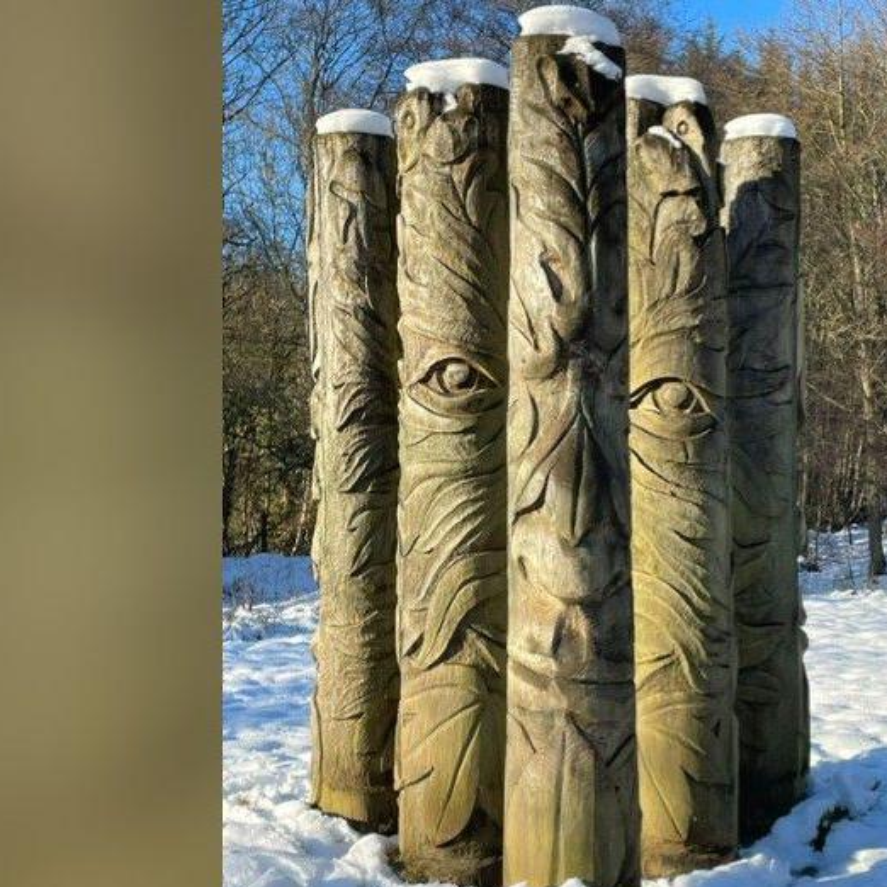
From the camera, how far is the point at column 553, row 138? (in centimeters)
467.3 centimeters
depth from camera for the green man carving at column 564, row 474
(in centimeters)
455.6 centimeters
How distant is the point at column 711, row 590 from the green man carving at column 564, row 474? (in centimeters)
94.6 centimeters
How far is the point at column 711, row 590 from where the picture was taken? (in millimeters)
5252 millimeters
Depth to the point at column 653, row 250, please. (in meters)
5.402 meters
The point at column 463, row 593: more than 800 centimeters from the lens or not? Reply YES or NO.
NO
